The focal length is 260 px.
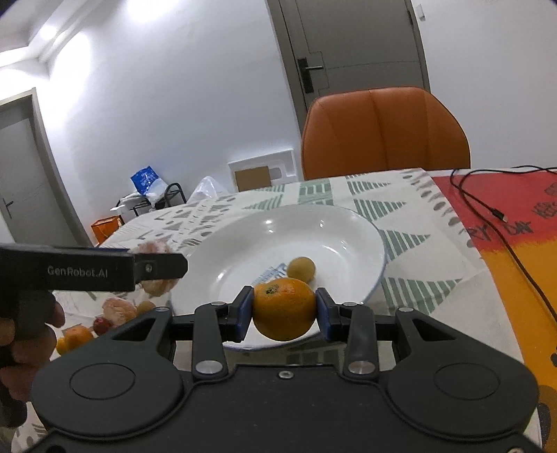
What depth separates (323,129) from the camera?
63.3cm

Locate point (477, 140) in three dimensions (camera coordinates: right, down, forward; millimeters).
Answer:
(888, -418, 906)

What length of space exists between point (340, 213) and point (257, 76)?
152.8cm

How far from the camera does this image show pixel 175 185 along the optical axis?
1.885 meters

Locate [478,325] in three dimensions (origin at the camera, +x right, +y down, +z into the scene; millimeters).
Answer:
(145, 71, 145)

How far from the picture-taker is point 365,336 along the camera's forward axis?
7.2 cm

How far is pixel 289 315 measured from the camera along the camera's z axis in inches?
4.34

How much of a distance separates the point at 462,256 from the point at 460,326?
0.080m

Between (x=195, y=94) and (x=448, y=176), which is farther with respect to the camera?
(x=195, y=94)

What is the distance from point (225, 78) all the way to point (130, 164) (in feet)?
3.631

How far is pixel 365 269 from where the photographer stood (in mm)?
214

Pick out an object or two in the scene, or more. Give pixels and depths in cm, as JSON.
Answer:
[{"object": "small whole orange", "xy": [284, 308], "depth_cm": 11.1}, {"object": "big white plate", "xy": [334, 237], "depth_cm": 27.6}, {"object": "little yellow-green round fruit", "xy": [301, 268], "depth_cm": 23.7}]

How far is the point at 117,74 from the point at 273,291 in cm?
230.1

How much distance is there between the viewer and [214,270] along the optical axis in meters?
0.282

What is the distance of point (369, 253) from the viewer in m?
0.224

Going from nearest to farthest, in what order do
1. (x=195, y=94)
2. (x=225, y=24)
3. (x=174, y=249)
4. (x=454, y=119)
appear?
(x=174, y=249) → (x=454, y=119) → (x=225, y=24) → (x=195, y=94)

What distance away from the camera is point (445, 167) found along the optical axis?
601mm

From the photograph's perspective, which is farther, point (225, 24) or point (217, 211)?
point (225, 24)
